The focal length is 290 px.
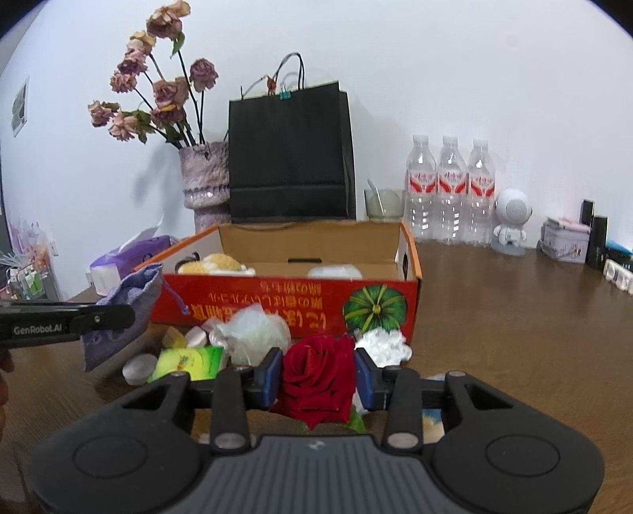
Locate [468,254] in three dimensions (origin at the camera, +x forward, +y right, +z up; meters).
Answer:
(0.515, 0.293, 0.060)

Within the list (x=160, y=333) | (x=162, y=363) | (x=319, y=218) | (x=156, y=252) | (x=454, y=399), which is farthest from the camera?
(x=319, y=218)

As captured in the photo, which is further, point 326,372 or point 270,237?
point 270,237

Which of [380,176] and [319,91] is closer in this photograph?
[319,91]

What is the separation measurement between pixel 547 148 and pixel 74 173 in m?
1.65

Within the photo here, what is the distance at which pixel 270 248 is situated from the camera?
51.5 cm

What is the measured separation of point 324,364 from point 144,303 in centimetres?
19.9

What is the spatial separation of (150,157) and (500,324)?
3.225 ft

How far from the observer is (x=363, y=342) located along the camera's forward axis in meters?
0.24

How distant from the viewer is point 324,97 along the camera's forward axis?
0.47 metres

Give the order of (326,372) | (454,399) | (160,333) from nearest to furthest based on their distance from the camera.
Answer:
(454,399)
(326,372)
(160,333)

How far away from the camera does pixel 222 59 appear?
57.1cm

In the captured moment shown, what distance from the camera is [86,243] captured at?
3.376ft

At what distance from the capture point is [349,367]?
12.6cm

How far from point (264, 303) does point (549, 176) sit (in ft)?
2.18

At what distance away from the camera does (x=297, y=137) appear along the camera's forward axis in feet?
1.71

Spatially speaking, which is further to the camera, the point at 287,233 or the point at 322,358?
the point at 287,233

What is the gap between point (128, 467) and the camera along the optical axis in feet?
0.13

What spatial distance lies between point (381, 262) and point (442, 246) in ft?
0.57

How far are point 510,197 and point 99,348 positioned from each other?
2.266 feet

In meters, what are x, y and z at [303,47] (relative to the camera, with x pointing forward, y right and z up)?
(0.518, -0.031, 0.554)

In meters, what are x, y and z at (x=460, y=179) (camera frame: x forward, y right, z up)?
(0.509, 0.285, 0.211)

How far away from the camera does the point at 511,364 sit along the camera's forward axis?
0.763ft
